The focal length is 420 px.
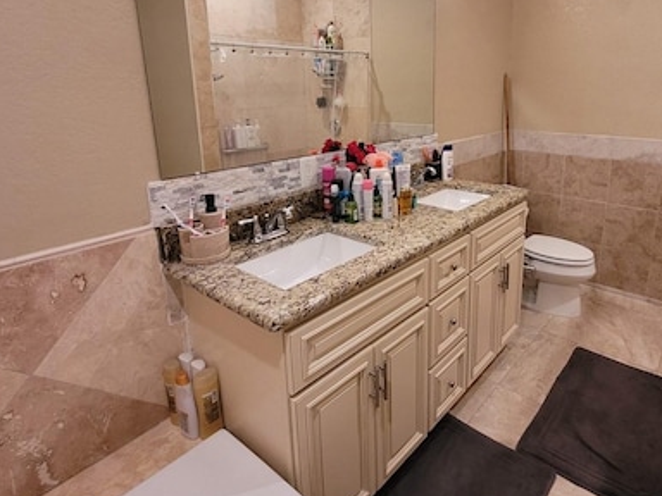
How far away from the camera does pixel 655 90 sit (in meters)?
1.98

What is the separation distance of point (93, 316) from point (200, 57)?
776 mm

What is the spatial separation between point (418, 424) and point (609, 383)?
1.03m

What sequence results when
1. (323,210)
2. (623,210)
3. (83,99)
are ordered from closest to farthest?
1. (83,99)
2. (323,210)
3. (623,210)

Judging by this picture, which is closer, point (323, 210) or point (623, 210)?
point (323, 210)

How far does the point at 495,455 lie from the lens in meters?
1.62

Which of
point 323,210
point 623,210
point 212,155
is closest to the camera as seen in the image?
point 212,155

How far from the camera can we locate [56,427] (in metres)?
1.25

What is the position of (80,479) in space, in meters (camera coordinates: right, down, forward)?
(-0.62, 0.57, 1.31)

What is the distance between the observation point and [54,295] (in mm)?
1164

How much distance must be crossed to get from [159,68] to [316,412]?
1.01 meters

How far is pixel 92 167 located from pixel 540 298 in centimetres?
232

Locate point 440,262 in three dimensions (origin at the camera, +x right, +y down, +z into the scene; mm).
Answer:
(388, 41, 1428)

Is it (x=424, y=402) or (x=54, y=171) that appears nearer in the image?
(x=54, y=171)

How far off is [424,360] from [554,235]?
1710mm

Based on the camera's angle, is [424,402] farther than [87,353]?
Yes

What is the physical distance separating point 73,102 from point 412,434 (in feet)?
4.69

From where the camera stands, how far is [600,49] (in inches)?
82.8

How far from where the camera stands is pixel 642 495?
1.42m

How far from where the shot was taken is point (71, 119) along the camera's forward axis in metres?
1.09

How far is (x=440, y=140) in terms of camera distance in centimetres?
217

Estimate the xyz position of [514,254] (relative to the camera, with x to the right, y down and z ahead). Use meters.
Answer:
(0.88, 0.02, 1.90)

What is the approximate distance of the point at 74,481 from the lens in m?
1.31
